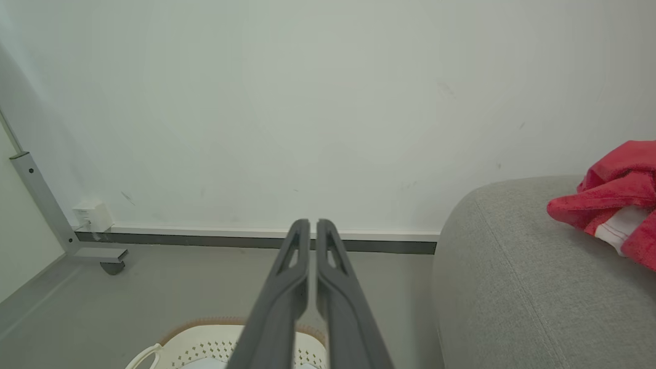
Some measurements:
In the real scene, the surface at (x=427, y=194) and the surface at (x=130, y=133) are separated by 31 in, point to point.
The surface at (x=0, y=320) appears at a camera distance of 25 in.
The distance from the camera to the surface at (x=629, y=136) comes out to 24 in.
